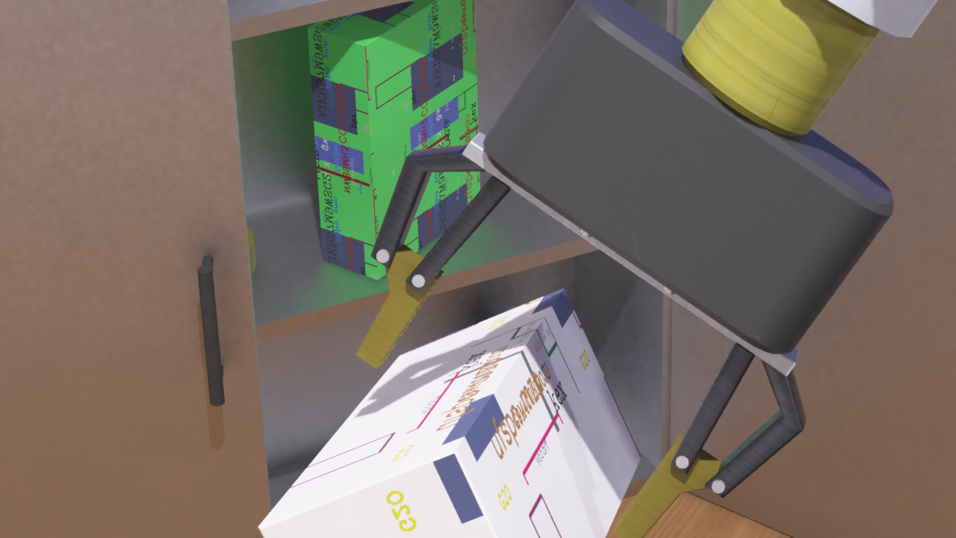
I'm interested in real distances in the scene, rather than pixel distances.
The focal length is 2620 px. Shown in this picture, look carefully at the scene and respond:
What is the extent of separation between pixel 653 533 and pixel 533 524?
153.3 centimetres

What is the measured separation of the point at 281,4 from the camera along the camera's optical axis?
2.030m

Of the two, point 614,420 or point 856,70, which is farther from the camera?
point 856,70

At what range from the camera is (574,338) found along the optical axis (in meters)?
0.995

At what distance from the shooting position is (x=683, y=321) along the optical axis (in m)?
2.336

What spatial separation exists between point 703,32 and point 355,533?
0.199 m

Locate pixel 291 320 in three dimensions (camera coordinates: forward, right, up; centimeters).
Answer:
(216.4, -15.4, -4.3)

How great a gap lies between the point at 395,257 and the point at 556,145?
0.252 ft

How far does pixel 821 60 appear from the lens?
2.774ft

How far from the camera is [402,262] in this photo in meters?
0.907

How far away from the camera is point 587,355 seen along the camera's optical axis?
1003 millimetres

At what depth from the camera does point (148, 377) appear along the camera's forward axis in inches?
76.86

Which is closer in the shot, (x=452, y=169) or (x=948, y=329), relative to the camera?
(x=452, y=169)

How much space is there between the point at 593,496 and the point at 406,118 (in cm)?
125.3

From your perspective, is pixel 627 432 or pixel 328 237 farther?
pixel 328 237

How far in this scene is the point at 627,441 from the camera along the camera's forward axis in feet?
3.306

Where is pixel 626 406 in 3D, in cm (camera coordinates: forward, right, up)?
(246.6, 14.0, -13.0)

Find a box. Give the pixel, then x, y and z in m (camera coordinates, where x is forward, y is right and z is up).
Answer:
[475,441], at (0.839, -0.001, -0.055)
